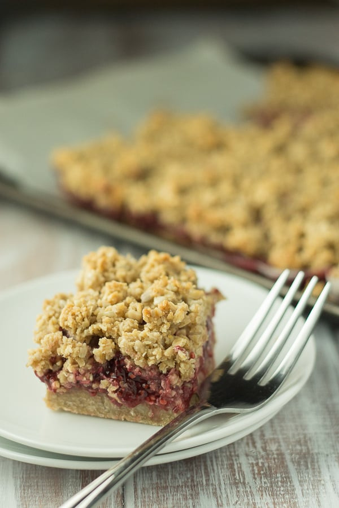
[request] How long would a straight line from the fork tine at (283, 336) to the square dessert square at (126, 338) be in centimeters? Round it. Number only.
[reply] 6
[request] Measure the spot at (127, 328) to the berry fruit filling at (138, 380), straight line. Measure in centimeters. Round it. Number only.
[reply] 2
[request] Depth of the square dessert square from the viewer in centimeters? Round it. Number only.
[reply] 29
